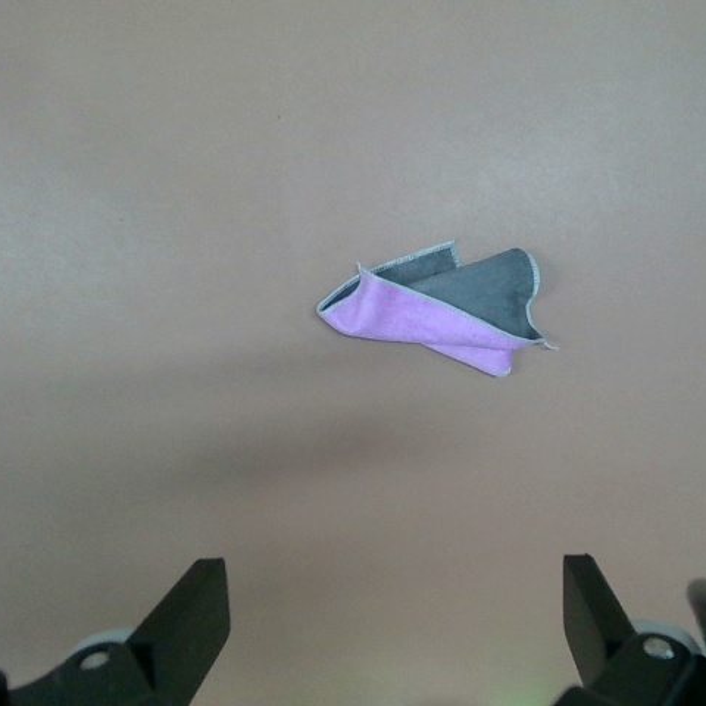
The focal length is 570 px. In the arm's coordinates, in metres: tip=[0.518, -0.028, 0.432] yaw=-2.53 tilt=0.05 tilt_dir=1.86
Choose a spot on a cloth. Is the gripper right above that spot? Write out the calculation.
Cloth: at (465, 312)
Going straight down, the gripper lands at: (426, 343)
Offset right in the image ≈ 0.040 m
Offset up in the image ≈ 0.033 m
Image right, in the arm's axes = (cos(yaw), sin(yaw)) = (cos(-2.53), sin(-2.53)) = (-0.819, -0.574)
Image up, in the arm's axes = (-sin(yaw), cos(yaw)) = (0.574, -0.819)
Move = offset right × image right + offset up × image up = 0.040 × (-0.819, -0.574) + 0.033 × (0.574, -0.819) = (-0.014, -0.050) m
Goal = tip + move = (0.518, -0.028) + (-0.014, -0.050) = (0.504, -0.078) m
Length of the move = √((-0.014)² + (-0.050)²) = 0.052 m
Lined up (within 0.02 m)? 0.052 ≥ 0.02, so no
